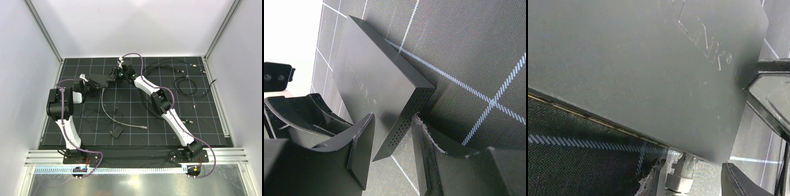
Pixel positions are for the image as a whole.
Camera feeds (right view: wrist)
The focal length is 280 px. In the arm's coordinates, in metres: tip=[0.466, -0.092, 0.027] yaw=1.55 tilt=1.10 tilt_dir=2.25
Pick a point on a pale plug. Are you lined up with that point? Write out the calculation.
Pale plug: pixel (676, 192)
Where the gripper would land if lowered vertically: (691, 167)
Gap right in the picture ≈ -0.013 m
Gap up in the picture ≈ -0.009 m
Picture right, in the arm's axes = (cos(yaw), sin(yaw)) = (cos(1.55), sin(1.55)) = (0.021, 1.000)
Picture up, in the arm's axes = (-sin(yaw), cos(yaw)) = (-1.000, 0.021)
Move = gap right · picture right + gap up · picture up = -0.013 · (0.021, 1.000) + (-0.009) · (-1.000, 0.021) = (0.009, -0.013) m
Goal = tip + move = (0.466, -0.092) + (0.009, -0.013) = (0.475, -0.105) m
Distance to move = √(0.009² + (-0.013)²) = 0.016 m
Lined up (within 0.02 m)? 0.016 < 0.02, so yes
